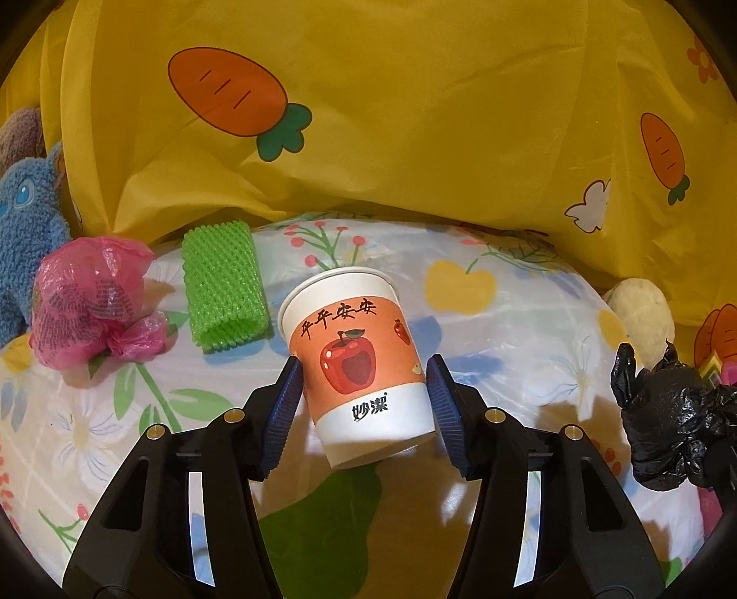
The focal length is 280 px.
**depth from camera for the surface at (352, 303)
[metres]**
0.123 m

**depth from camera for the surface at (532, 130)
[metres]**
0.155 m

**depth from camera for the surface at (181, 278)
[metres]**
0.207 m

**depth from camera for the surface at (500, 423)
[metres]**
0.070 m

**depth from camera for the surface at (341, 429)
[metres]**
0.100 m

**depth from camera for the surface at (241, 136)
[metres]**
0.226 m

**Range to the surface at (450, 223) (metres)?**
0.270 m

